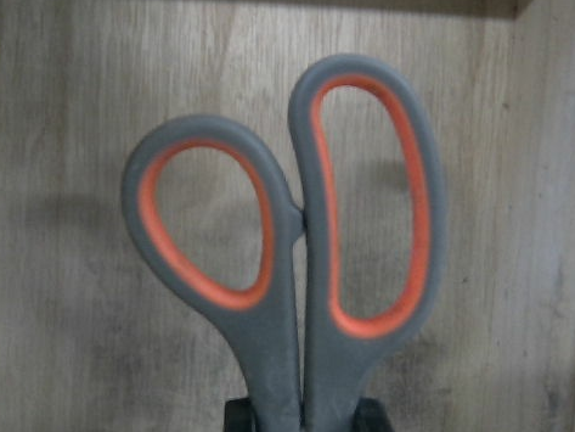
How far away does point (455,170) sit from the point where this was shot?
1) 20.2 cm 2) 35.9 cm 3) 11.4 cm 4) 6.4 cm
1) 20.2 cm
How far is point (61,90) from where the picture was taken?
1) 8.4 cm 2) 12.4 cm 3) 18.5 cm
3) 18.5 cm
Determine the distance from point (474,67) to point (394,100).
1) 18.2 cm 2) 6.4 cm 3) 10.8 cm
2) 6.4 cm
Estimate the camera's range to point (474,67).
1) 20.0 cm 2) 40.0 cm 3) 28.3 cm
1) 20.0 cm
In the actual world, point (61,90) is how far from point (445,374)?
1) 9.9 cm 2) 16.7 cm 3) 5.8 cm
2) 16.7 cm
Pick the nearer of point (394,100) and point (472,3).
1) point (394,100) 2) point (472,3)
1) point (394,100)
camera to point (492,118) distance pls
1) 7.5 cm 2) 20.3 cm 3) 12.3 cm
2) 20.3 cm
